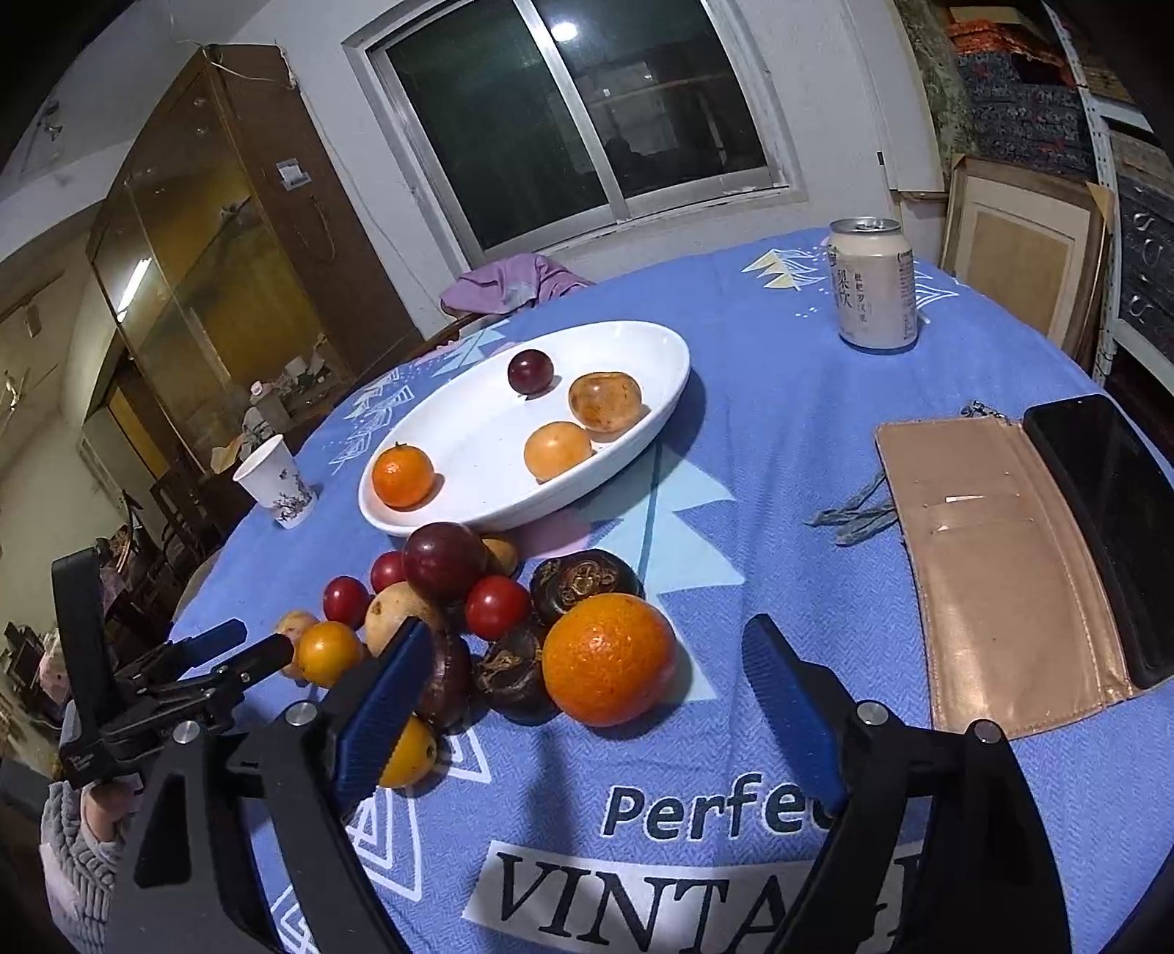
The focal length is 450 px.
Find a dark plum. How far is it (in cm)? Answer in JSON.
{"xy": [444, 561], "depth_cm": 19.3}
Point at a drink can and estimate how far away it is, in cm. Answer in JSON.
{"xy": [874, 282], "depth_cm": 22.9}
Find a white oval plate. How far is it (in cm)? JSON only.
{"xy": [455, 433], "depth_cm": 38.4}
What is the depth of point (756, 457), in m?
0.23
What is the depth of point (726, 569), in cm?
18.9
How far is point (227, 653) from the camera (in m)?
0.28
